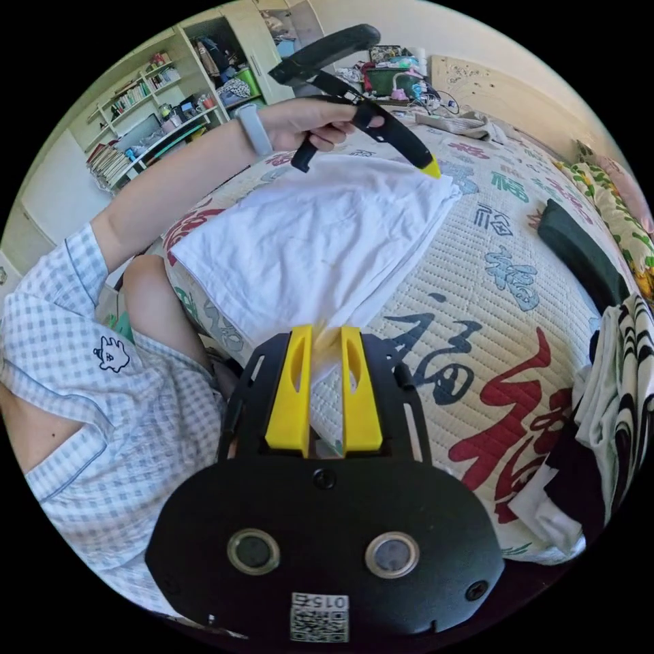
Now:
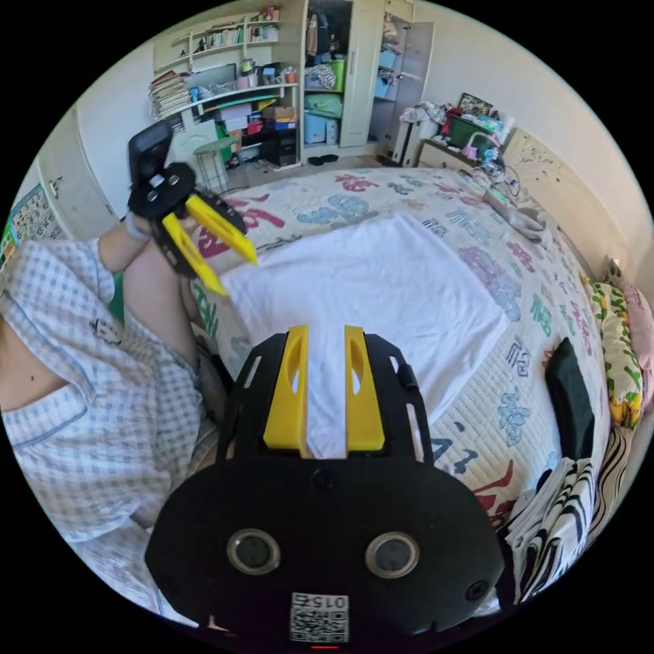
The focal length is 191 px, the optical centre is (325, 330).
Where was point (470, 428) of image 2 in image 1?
[454, 296]
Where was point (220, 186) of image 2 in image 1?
hidden
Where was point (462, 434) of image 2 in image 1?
[445, 305]
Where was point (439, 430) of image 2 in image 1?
[406, 305]
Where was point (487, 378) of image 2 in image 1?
[456, 244]
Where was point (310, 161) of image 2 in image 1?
hidden
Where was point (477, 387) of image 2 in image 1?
[446, 255]
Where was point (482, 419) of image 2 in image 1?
[467, 283]
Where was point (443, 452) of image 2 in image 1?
[425, 329]
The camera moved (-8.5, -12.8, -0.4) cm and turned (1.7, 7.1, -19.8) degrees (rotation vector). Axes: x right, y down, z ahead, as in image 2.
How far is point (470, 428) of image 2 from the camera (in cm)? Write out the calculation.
In image 1: (454, 296)
Lens distortion: too large to triangulate
Depth by eye ≈ 21.0 cm
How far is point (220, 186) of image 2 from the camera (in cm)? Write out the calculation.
In image 1: hidden, so can't triangulate
Depth by eye ≈ 146.0 cm
